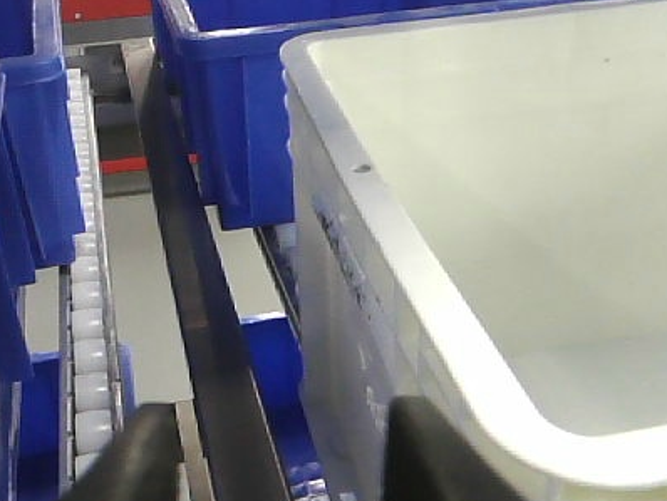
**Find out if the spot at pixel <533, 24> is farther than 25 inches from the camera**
No

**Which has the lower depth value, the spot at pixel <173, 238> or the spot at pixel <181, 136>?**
spot at pixel <173, 238>

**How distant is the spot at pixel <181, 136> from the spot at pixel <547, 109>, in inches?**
16.9

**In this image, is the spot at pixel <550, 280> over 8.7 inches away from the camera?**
Yes

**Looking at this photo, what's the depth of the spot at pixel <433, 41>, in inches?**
15.3

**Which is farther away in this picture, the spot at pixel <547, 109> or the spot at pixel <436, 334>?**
spot at pixel <547, 109>

